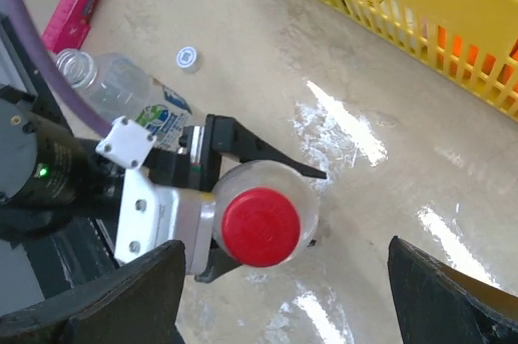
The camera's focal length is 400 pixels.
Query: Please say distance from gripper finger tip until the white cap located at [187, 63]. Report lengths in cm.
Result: approx 41.8 cm
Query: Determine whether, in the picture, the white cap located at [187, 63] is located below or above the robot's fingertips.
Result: The white cap located at [187, 63] appears above the robot's fingertips in the picture.
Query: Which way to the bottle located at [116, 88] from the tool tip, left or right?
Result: I'm going with left.
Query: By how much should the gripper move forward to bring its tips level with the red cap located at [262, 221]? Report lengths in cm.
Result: That'd be 0.8 cm.
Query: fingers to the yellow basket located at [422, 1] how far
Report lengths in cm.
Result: I estimate 23.6 cm.
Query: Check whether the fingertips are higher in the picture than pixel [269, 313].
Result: Yes.
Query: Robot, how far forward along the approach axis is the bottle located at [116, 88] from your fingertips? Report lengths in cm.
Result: Close to 20.2 cm.
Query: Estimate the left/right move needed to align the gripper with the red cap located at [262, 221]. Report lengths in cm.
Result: It's 0.9 cm left.
